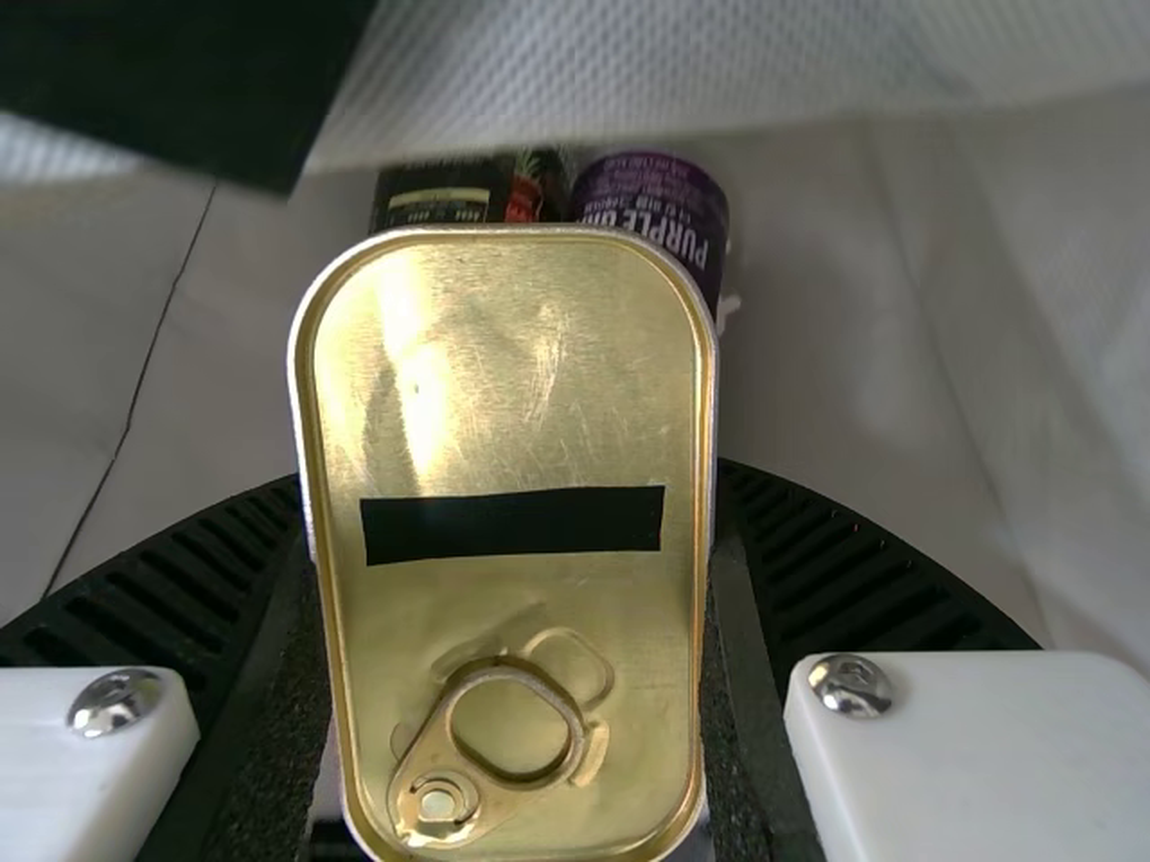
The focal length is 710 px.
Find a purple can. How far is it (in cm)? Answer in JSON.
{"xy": [662, 207], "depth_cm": 21.7}
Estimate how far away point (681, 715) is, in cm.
9.9
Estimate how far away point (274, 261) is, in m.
0.254
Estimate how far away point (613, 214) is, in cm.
21.7
